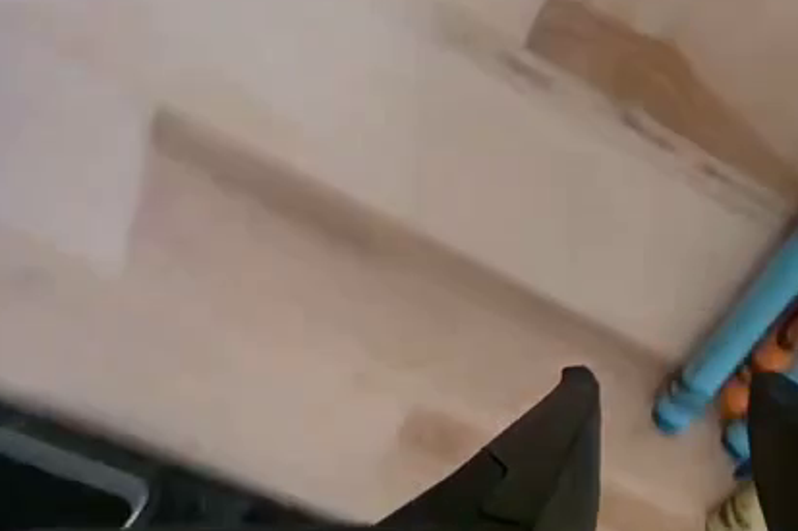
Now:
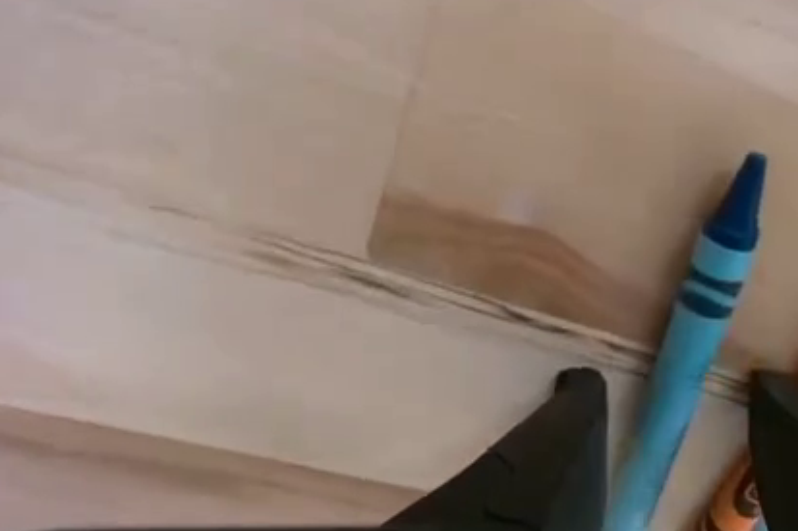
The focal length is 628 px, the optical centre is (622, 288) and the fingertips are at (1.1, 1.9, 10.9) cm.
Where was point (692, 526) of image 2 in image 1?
[736, 367]
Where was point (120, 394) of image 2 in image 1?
[304, 139]
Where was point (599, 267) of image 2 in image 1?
[707, 87]
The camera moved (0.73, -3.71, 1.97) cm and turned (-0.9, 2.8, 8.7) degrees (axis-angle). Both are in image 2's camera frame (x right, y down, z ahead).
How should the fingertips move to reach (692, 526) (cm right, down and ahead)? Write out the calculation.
Match in image 1: (736, 367)
Lens distortion: small
Without the rotation = (736, 367) rotated by (0.9, -2.8, -8.7) degrees = (714, 341)
Shift in y = 341 - 526 = -185 px
Pixels from centre = 341 - 288 = 53 px
Depth = (focal length * move down - pixels from centre * move ahead) / shift = (628 * (-3.71) - 53 * 1.97) / (-185) = (-2329.88 - 104.41) / (-185) = -2434.29 / (-185) = 13.2 cm
Right of the camera = (x - centre x) * depth / focal length = (692 - 622) * 13.2 / 628 = 1.5 cm
Down from the camera = (y - centre y) * depth / focal length = (526 - 288) * 13.2 / 628 = 5.0 cm
From the fingertips = (right, down, depth) - fingertips = (1.5, 5.0, 13.2) - (1.1, 1.9, 10.9) = (0.4, 3.1, 2.3) cm
Would the fingertips close on that exact spot? no
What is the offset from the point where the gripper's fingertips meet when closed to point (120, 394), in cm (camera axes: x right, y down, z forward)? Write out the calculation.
Match in image 1: (304, 139)
Lens distortion: small
Without the rotation = (304, 139) rotated by (0.9, -2.8, -8.7) degrees = (243, 178)
Shift in y = 178 - 394 = -216 px
Pixels from centre = 178 - 288 = -110 px
Depth = (focal length * move down - pixels from centre * move ahead) / shift = (628 * (-3.71) - (-110) * 1.97) / (-216) = (-2329.88 - (-216.7)) / (-216) = -2113.18 / (-216) = 9.8 cm
Right of the camera = (x - centre x) * depth / focal length = (120 - 622) * 9.8 / 628 = -7.8 cm
Down from the camera = (y - centre y) * depth / focal length = (394 - 288) * 9.8 / 628 = 1.7 cm
From the fingertips = (right, down, depth) - fingertips = (-7.8, 1.7, 9.8) - (1.1, 1.9, 10.9) = (-8.9, -0.2, -1.1) cm
Would the fingertips close on that exact spot? no
